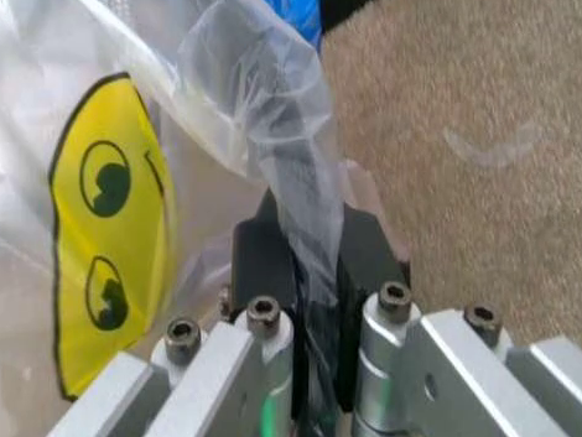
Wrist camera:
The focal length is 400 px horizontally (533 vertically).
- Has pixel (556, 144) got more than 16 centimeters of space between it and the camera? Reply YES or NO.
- YES
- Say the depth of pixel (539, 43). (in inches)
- 14.9 inches
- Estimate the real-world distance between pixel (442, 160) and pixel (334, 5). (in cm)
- 17.5 centimeters
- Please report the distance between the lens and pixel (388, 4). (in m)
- 0.447 meters
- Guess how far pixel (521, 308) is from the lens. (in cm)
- 33.4 centimeters
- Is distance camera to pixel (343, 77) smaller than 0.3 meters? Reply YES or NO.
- NO
